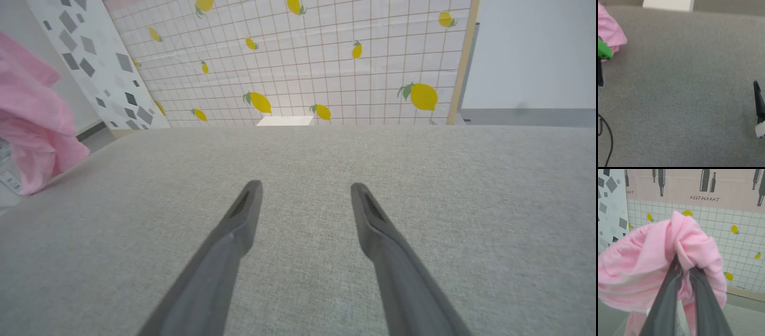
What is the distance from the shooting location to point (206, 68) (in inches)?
35.99

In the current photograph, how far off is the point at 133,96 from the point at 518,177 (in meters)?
1.445

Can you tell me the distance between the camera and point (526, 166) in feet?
0.662

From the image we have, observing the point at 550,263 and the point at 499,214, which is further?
the point at 499,214

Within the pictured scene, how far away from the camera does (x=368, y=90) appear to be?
76.4 cm

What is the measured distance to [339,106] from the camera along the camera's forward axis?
32.85 inches

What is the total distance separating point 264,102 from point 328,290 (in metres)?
0.868

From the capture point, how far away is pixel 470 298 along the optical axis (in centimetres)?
12.7

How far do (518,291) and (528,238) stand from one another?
43mm

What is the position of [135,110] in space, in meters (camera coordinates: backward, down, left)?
(-1.208, -0.305, 0.866)

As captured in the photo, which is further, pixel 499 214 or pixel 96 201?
pixel 96 201

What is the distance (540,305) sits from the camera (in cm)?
11.6

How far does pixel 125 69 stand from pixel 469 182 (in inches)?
53.37

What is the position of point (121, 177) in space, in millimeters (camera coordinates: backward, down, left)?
(-321, 14, 251)

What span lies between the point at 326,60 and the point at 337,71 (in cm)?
5.0

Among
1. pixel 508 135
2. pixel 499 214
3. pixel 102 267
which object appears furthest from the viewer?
pixel 508 135

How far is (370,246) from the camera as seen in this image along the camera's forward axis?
8.4 centimetres

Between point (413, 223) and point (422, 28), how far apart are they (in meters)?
0.660

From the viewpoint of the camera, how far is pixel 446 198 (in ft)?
0.613

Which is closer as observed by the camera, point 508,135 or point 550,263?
point 550,263

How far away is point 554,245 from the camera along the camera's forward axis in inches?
5.51

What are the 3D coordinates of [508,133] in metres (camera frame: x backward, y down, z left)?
(-0.258, -0.039, -0.242)

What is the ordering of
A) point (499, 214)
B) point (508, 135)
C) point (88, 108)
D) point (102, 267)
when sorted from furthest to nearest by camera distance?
point (88, 108), point (508, 135), point (102, 267), point (499, 214)
